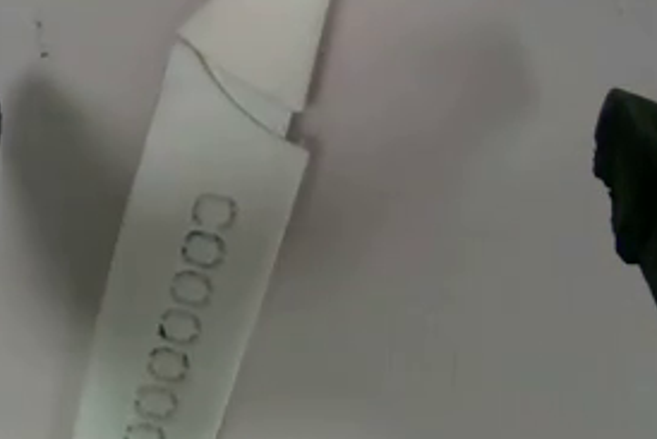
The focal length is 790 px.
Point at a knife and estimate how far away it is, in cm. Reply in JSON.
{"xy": [221, 164], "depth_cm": 13.1}
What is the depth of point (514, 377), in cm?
14.3
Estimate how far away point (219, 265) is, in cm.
13.3
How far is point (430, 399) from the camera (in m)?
0.14
